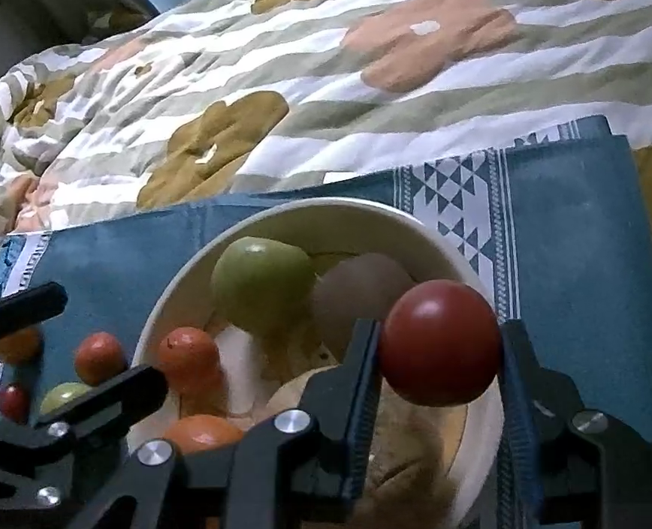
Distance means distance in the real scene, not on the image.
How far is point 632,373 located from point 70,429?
21.3 centimetres

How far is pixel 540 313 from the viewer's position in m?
0.196

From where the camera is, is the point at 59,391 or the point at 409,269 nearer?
the point at 409,269

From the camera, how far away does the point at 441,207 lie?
254mm

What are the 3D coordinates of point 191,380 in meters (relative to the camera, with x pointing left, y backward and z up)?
(0.073, -0.233, -0.061)

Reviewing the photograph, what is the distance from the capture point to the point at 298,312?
0.743 feet

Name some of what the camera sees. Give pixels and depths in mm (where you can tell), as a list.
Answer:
- small red fruit [13, 401]
- red tomato [439, 341]: 102 mm

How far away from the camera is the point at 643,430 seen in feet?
0.476

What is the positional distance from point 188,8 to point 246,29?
34.1 centimetres

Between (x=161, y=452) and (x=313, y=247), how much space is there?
18.8cm

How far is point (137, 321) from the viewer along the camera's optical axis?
1.032ft

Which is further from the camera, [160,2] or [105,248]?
[160,2]

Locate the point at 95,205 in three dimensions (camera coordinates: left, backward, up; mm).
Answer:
(456, -814, 100)

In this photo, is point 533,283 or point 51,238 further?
point 51,238

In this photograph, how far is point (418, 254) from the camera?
21.4 centimetres

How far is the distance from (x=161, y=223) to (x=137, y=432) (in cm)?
18.8

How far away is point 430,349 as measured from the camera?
0.336ft

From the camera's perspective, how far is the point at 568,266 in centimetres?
19.9
